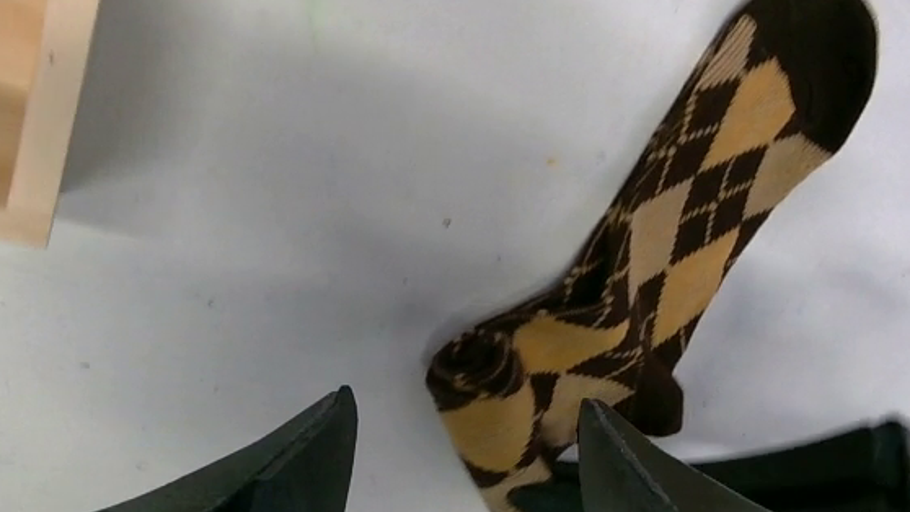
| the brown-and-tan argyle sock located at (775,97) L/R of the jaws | right |
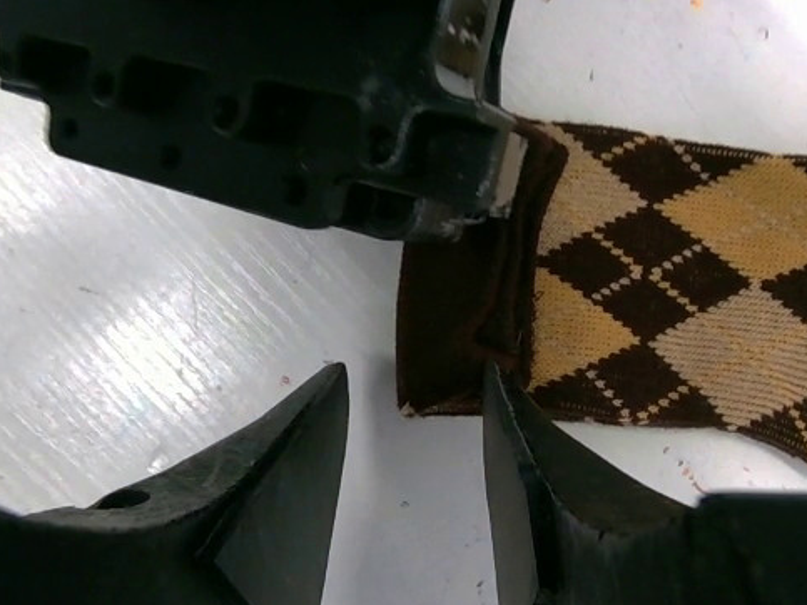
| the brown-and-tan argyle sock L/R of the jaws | right |
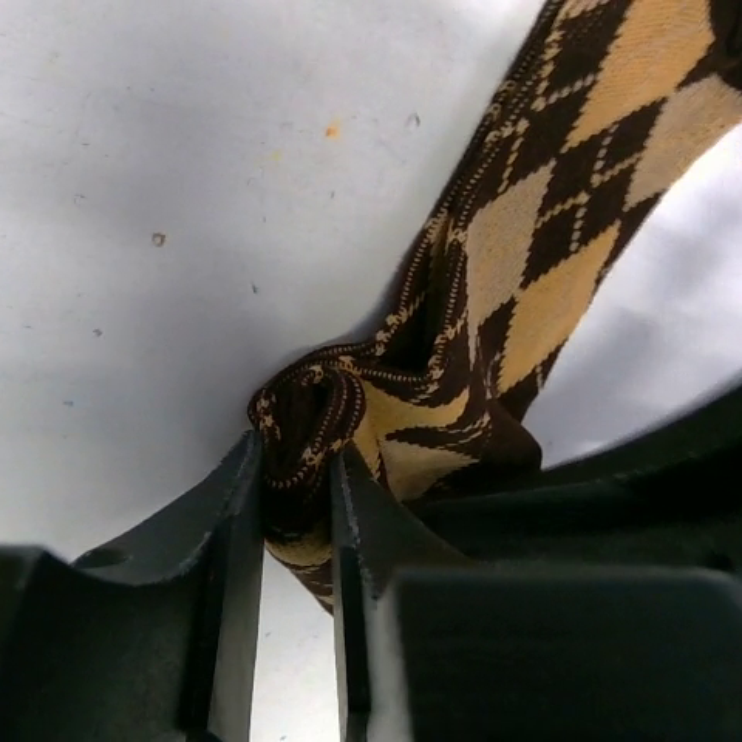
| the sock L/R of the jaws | right |
